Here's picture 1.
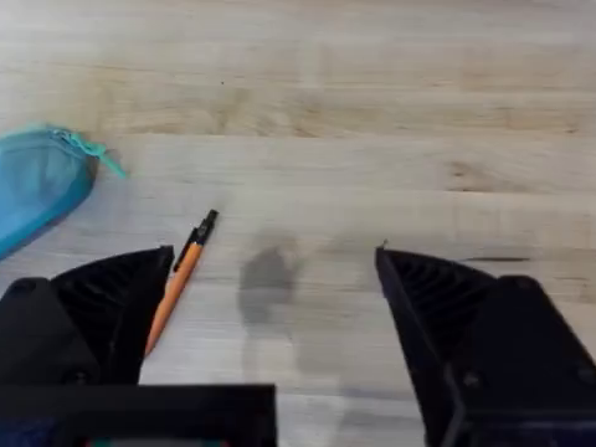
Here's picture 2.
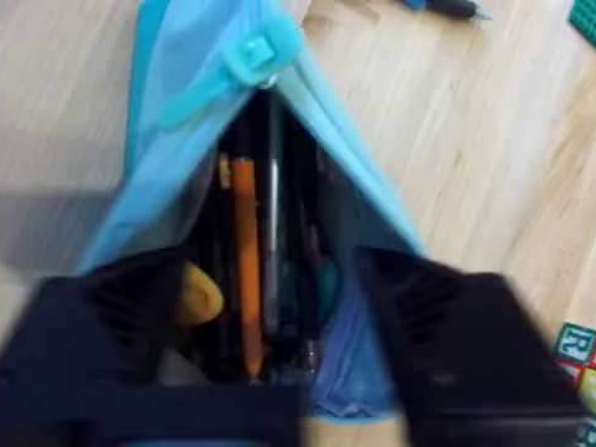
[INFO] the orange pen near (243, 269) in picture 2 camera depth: 22.3 centimetres
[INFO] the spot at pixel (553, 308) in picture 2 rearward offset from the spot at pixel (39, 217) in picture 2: 18.0 centimetres
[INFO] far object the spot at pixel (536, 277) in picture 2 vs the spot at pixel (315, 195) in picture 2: the spot at pixel (536, 277) in picture 2
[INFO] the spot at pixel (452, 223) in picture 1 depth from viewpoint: 40.3 centimetres
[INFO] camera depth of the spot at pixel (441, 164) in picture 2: 32.3 centimetres
